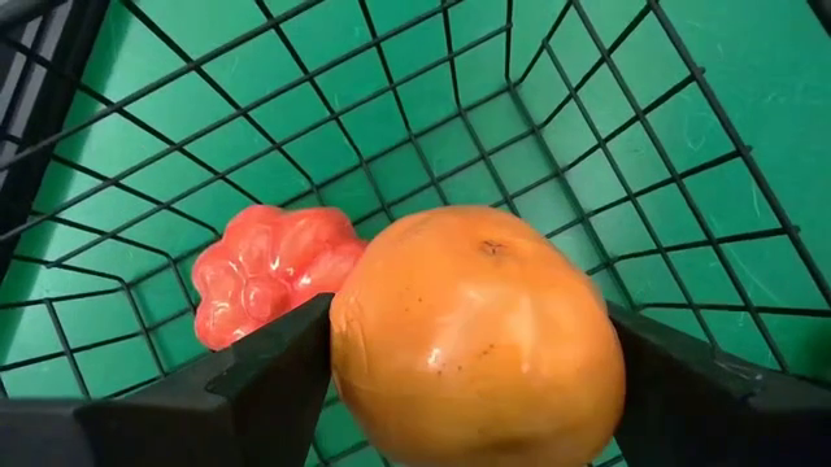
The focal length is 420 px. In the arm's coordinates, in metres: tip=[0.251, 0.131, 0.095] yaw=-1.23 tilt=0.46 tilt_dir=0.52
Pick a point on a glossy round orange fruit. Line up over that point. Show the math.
Glossy round orange fruit: at (478, 340)
Spot straight below the gripper: (458, 311)
Gap right in the image ≈ 0.003 m
Gap up in the image ≈ -0.002 m
Image right, in the arm's axes = (cos(yaw), sin(yaw)) = (cos(-1.23), sin(-1.23)) = (0.334, -0.942)
Image up, in the arm's axes = (-sin(yaw), cos(yaw)) = (0.942, 0.334)
Move = gap right × image right + gap up × image up = 0.003 × (0.334, -0.942) + (-0.002) × (0.942, 0.334) = (-0.001, -0.003) m
New position = tip + move = (0.251, 0.131) + (-0.001, -0.003) = (0.250, 0.128) m
Distance to move = √((-0.001)² + (-0.003)²) = 0.003 m
Lined up to begin with (within 0.02 m)? 0.003 < 0.02, so yes
